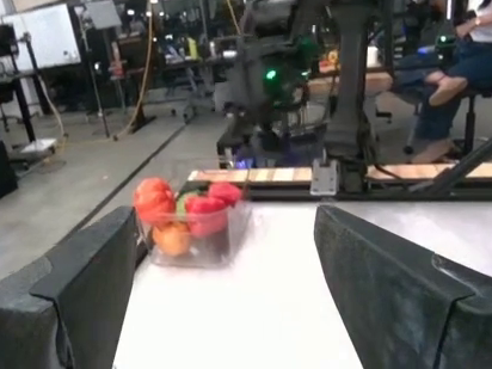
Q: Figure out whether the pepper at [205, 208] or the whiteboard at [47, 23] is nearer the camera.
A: the pepper
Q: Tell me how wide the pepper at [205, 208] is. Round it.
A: ~6 centimeters
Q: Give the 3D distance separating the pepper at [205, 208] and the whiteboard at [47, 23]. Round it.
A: ~451 centimeters
